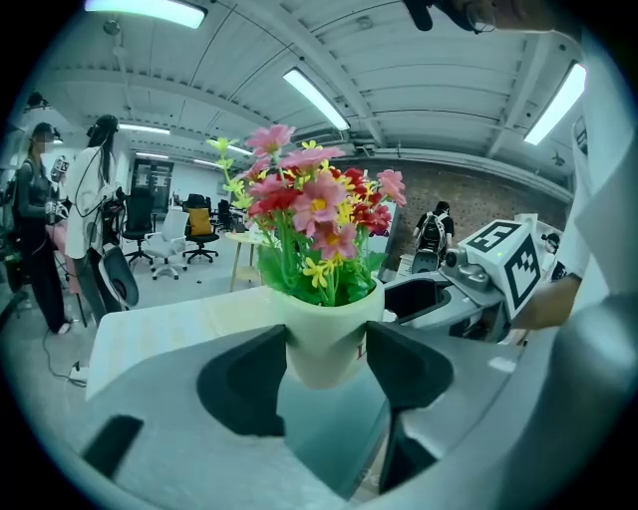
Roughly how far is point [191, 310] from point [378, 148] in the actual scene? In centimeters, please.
Straight-line distance, point [191, 310] to point [378, 148]: 332.4 centimeters.
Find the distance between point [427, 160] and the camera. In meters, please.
Seen from the camera, point [427, 160] lies at a depth of 2.113 meters.
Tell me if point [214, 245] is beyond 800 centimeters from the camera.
no
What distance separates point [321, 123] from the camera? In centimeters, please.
From where the picture was taken, point [321, 123] is about 243.4 centimeters away.
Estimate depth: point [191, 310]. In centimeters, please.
Point [191, 310] sits 29.8 centimeters from the camera.
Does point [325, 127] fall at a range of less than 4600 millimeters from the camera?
yes
